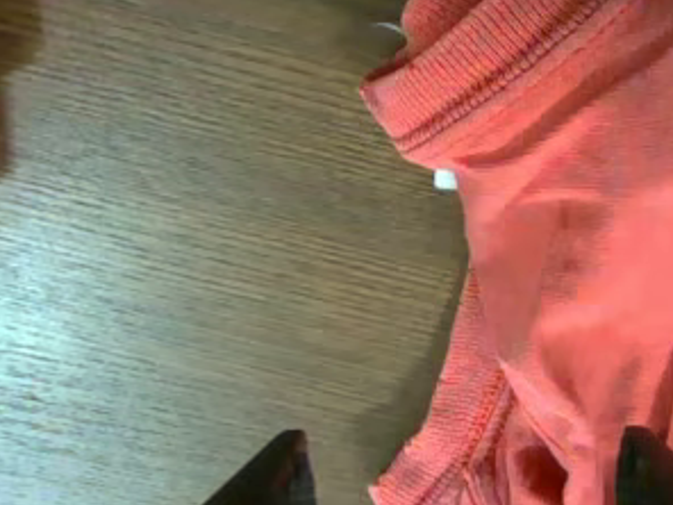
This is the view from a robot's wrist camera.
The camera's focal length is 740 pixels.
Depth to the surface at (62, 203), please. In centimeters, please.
About 20.4 centimeters

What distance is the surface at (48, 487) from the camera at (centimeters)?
About 25.0 centimeters

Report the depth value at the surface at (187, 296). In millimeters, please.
About 209 millimeters

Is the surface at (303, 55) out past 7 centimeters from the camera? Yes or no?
Yes

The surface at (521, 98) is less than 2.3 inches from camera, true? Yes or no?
No

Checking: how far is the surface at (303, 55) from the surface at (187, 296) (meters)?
About 0.074 meters

